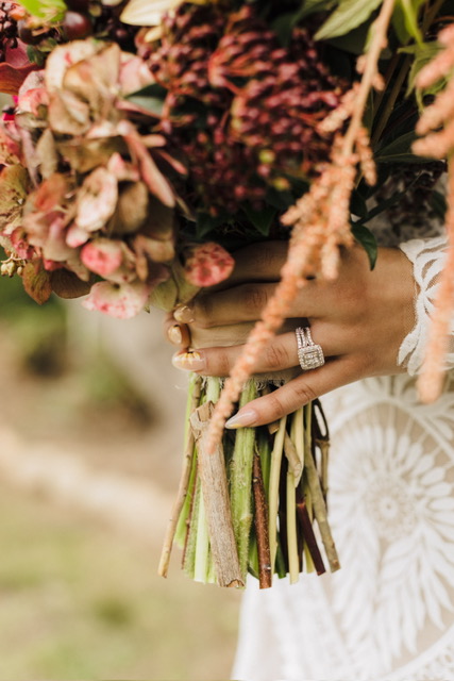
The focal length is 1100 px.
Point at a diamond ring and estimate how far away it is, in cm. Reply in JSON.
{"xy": [308, 350], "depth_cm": 59.9}
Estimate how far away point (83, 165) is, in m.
0.499
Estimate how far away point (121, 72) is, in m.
0.498
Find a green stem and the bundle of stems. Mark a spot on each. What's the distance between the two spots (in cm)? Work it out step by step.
Green stem: pixel (242, 482), depth ≈ 62.2 cm
Bundle of stems: pixel (251, 496), depth ≈ 62.8 cm
Difference in the image plane ≈ 1.0 cm
Depth difference = 62.8 - 62.2 = 0.6 cm
Distance = sqrt(difference in the image plane^2 + depth difference^2) = sqrt(1.0^2 + 0.6^2) = 1.2 cm
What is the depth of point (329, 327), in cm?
59.6
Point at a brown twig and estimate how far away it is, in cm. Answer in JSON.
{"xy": [181, 490], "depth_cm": 64.8}
